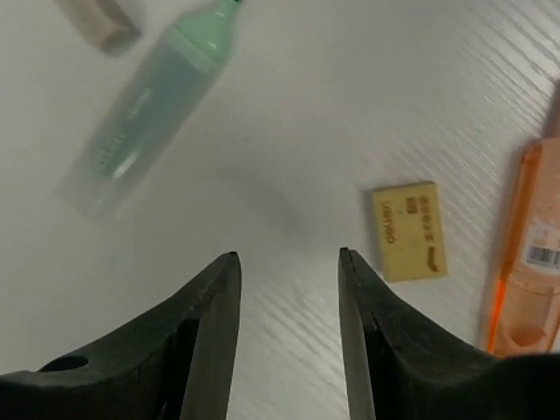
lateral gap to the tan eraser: 4.0 centimetres right
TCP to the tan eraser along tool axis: 2.3 centimetres
